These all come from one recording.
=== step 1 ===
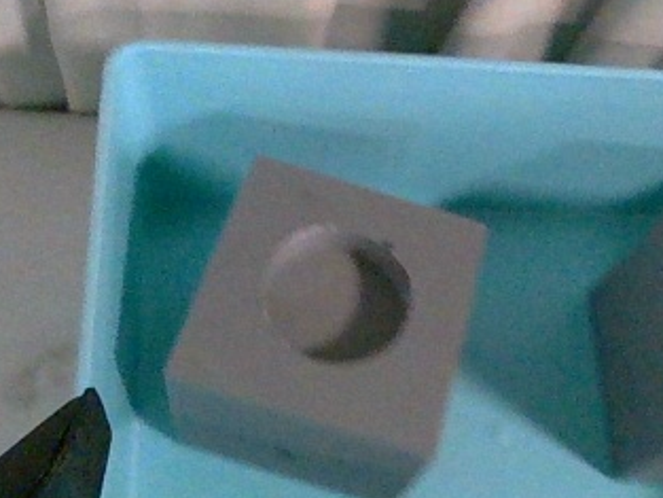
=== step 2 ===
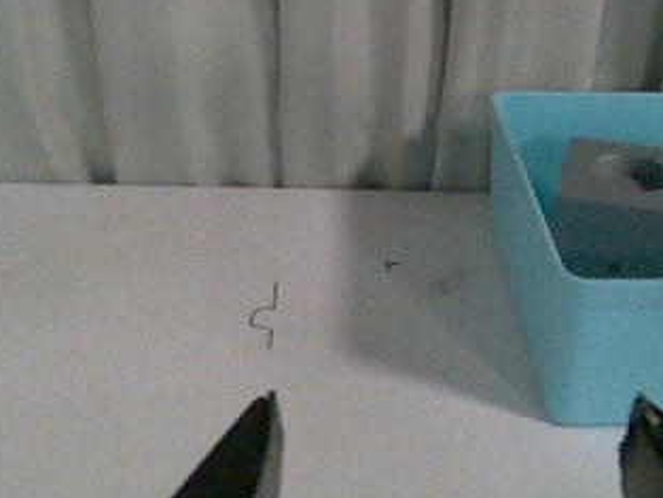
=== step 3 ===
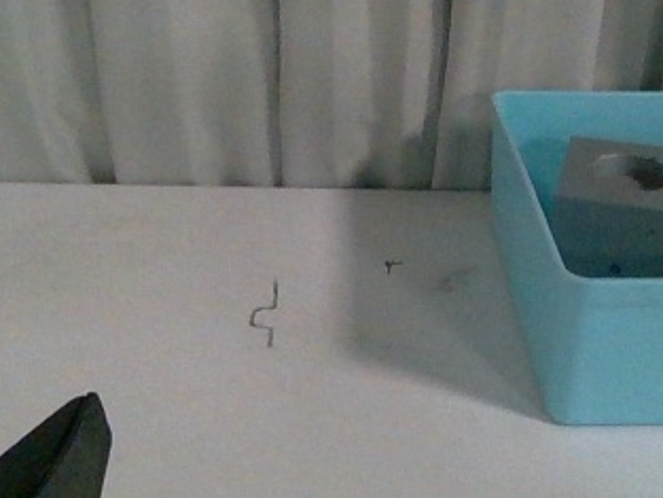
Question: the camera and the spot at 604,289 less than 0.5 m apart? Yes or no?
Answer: Yes

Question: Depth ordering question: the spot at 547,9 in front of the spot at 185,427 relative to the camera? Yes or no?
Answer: No

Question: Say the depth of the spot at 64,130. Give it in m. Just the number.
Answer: 0.657

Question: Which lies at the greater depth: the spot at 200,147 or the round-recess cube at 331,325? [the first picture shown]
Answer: spot at 200,147

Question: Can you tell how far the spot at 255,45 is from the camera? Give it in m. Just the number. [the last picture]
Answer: 0.607

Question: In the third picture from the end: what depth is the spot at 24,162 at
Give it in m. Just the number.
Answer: 0.392

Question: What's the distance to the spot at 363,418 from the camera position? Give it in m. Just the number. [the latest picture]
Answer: 0.469

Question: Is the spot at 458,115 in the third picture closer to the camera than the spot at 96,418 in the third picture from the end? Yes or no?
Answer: No

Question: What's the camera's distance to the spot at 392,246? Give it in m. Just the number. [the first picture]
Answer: 0.302

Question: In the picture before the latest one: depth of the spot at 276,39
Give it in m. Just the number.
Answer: 0.606

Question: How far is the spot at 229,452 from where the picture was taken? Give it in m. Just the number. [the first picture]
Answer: 0.327

